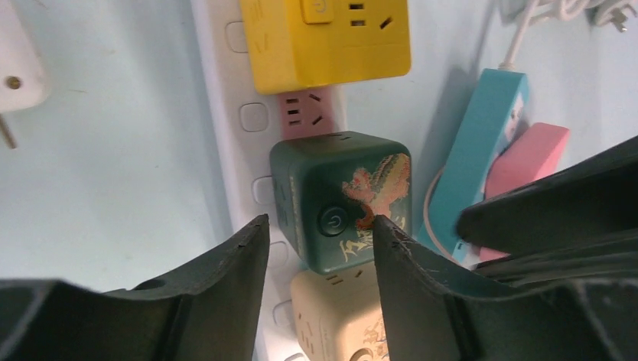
What distance separates pixel (193,131) from the camera? Approx. 0.197 m.
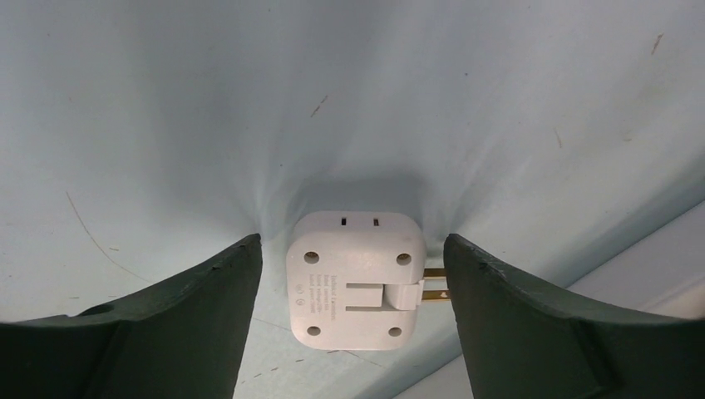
What distance separates pixel (212,128) from the camera? Approx. 0.131 m.
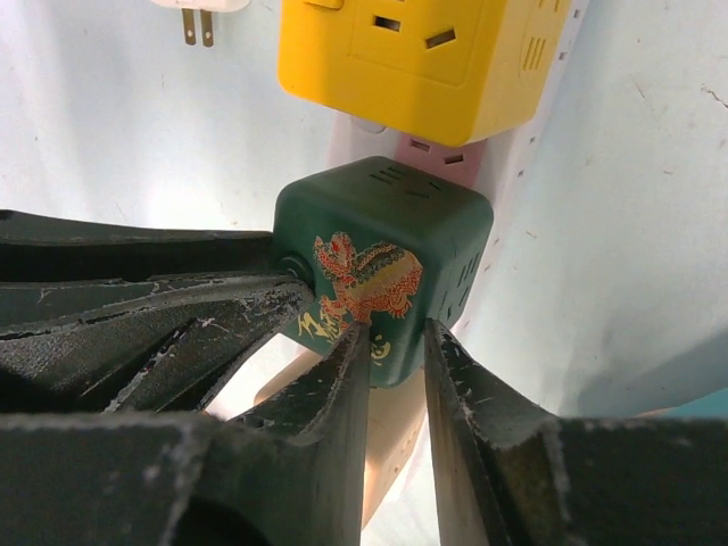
What distance separates pixel (713,321) from the camera? Approx. 0.174 m.
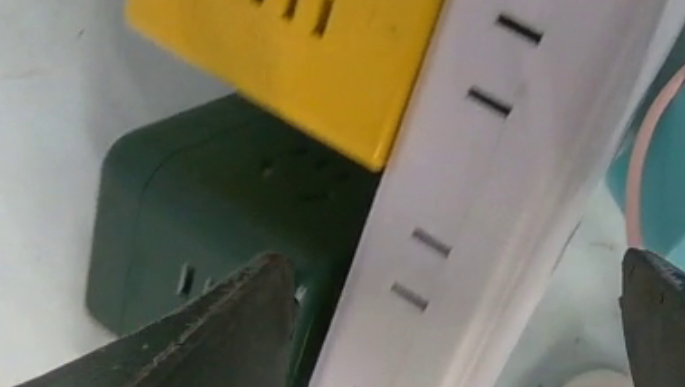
What distance separates pixel (624,160) from the camera? Approx. 0.183 m.
